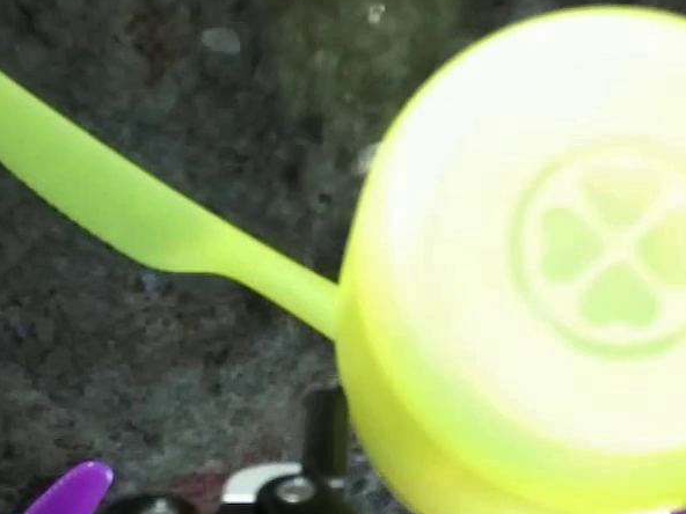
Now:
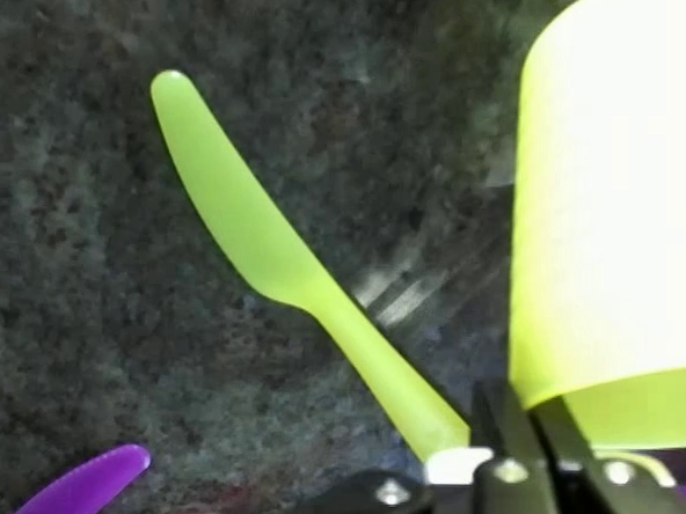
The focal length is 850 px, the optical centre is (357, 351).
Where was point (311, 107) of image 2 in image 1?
[124, 23]
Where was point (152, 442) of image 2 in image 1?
[107, 454]
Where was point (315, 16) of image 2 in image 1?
out of view
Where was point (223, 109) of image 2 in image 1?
[12, 60]
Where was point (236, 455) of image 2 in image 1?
[207, 443]
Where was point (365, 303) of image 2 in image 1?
[289, 243]
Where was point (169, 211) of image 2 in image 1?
[7, 204]
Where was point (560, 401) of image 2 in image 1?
moved
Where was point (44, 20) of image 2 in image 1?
out of view
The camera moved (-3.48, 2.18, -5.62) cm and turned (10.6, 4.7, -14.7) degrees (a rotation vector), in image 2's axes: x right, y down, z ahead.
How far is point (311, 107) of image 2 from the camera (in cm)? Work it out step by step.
Match in image 1: (124, 23)
Lens distortion: small
Without the rotation = (124, 23) rotated by (-10.6, -4.7, 14.7) degrees = (133, 133)
Shift in x = 133 - 311 = -178 px
Pixels from centre = 133 - 357 = -224 px
Depth = (focal length * move right - pixels from centre * move ahead) / shift = (850 * (-3.48) - (-224) * (-5.62)) / (-178) = (-2958 - 1258.88) / (-178) = -4216.88 / (-178) = 23.7 cm
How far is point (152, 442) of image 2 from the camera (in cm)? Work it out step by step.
Match in image 1: (107, 454)
Lens distortion: small
Without the rotation = (107, 454) rotated by (-10.6, -4.7, 14.7) degrees = (-20, 541)
Shift in x = -20 - 152 = -172 px
Pixels from centre = -20 - 357 = -377 px
Depth = (focal length * move right - pixels from centre * move ahead) / shift = (850 * (-3.48) - (-377) * (-5.62)) / (-172) = (-2958 - 2118.74) / (-172) = -5076.74 / (-172) = 29.5 cm
